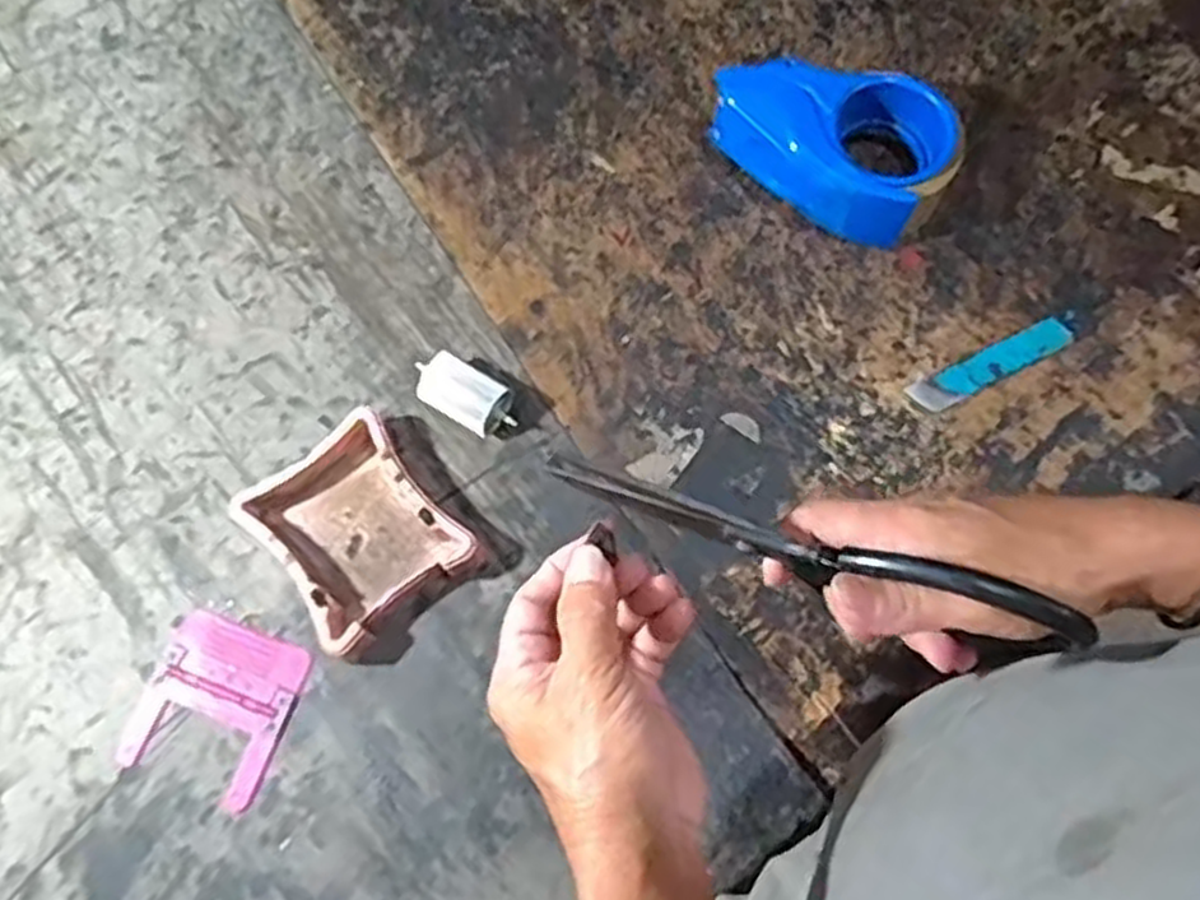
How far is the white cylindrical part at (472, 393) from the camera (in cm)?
60.5
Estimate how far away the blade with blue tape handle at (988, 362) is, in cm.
61.4
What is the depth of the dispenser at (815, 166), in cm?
63.6
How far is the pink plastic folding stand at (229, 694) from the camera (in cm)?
56.5
